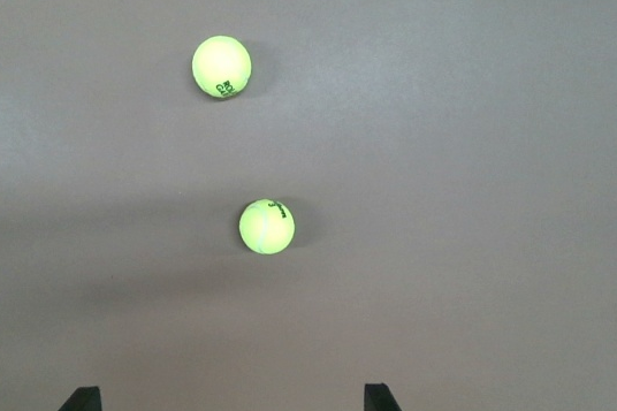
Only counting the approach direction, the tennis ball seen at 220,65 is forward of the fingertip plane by 34.4 centimetres.
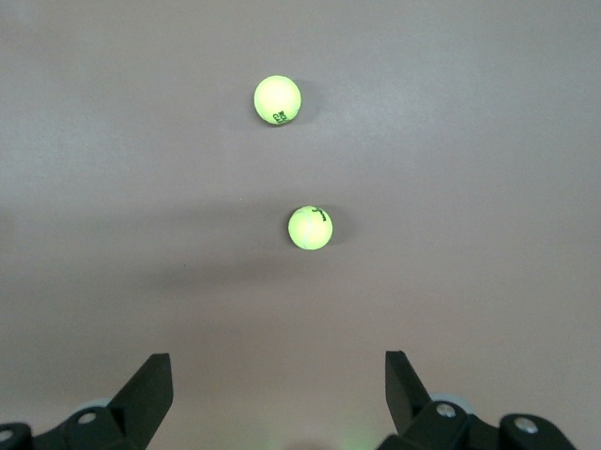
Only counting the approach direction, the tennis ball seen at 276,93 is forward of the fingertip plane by 35.4 centimetres.
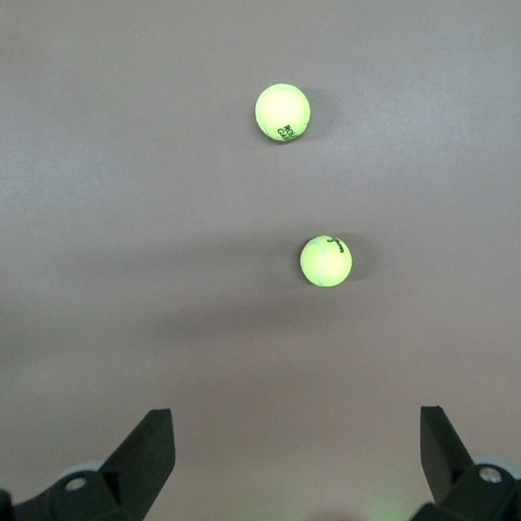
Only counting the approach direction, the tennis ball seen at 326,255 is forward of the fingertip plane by 37.1 centimetres.
